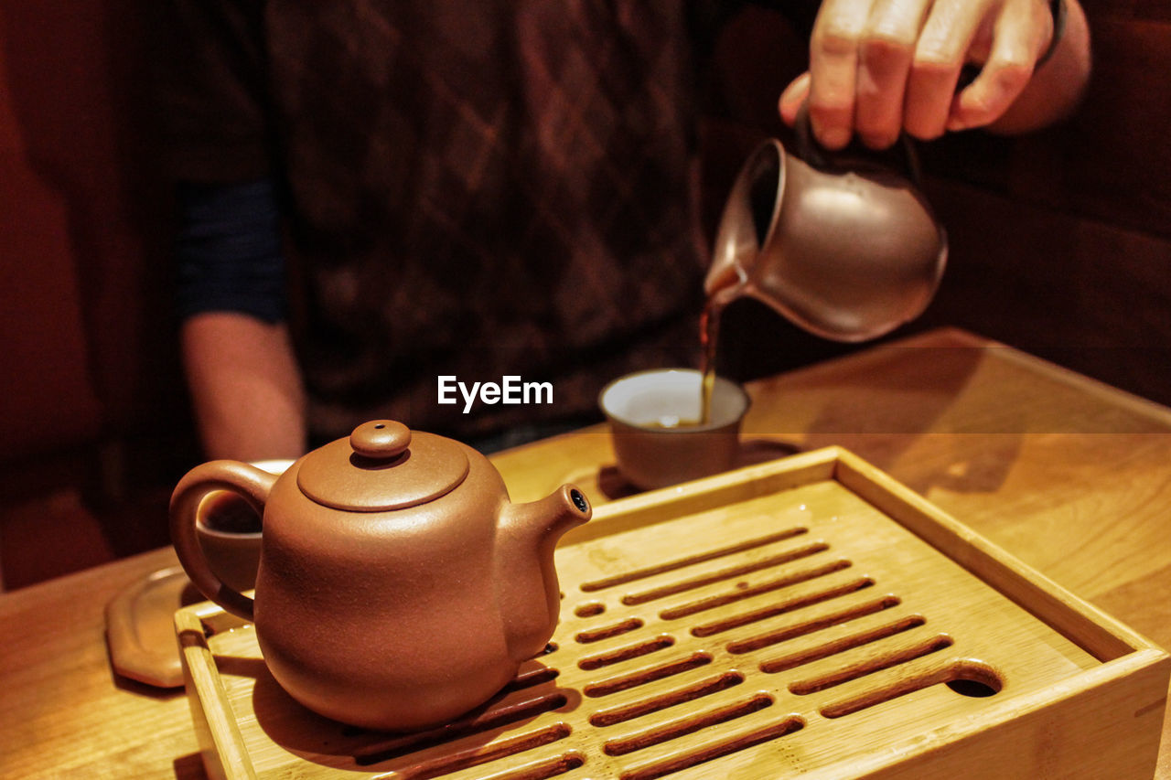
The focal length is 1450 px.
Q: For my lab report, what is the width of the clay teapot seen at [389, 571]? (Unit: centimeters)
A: Roughly 13.1 cm.
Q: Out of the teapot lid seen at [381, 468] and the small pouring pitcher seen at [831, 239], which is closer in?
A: The teapot lid.
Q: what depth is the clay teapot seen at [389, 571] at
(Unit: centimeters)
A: Roughly 47.4 cm.
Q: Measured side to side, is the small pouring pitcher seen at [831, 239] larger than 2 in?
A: Yes.
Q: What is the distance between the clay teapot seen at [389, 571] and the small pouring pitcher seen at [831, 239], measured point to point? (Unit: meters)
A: Roughly 0.269 m.
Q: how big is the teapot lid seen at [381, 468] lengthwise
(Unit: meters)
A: Roughly 0.057 m.
